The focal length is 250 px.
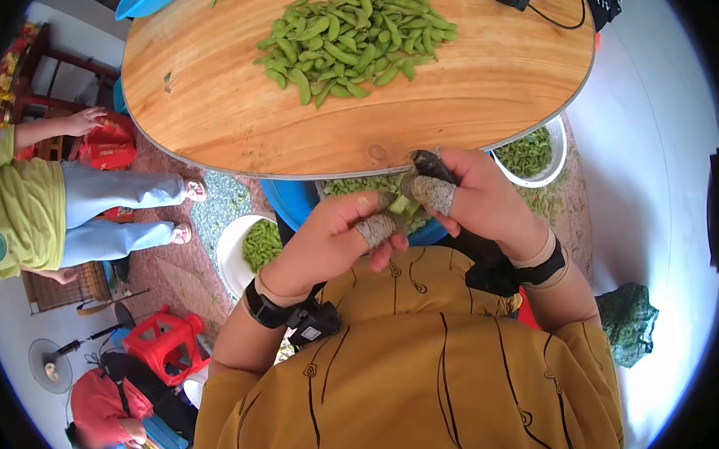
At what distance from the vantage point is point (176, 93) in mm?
272

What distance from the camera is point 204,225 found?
43.66 inches

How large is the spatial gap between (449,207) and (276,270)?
16.2cm

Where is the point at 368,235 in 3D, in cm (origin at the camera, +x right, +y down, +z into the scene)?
(0.7, 0.9, 20.9)

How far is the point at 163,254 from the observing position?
45.55 inches

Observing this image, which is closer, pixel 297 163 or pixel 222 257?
pixel 297 163

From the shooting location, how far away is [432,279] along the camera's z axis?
0.287 meters

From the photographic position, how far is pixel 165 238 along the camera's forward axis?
101.6cm

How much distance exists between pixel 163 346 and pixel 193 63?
1.393 metres

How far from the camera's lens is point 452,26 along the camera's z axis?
219 mm

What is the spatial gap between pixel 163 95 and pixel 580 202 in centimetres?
165.1

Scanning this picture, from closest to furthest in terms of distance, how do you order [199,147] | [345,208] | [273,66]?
1. [345,208]
2. [273,66]
3. [199,147]

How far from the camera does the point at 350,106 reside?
0.255m

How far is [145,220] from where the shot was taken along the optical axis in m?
1.136

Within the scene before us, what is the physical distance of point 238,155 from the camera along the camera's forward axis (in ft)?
0.898

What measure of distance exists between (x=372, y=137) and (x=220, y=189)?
1071 millimetres

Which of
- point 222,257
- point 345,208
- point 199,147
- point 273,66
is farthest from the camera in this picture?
point 222,257

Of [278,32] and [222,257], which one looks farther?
[222,257]

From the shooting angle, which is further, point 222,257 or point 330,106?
point 222,257

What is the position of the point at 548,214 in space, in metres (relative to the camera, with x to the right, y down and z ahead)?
(0.921, -0.034, 0.954)

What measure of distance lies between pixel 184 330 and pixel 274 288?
1.505 meters

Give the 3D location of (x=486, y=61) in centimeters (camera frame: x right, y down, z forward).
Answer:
(16.3, -20.2, 23.3)

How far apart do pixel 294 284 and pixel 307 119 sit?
18.0cm
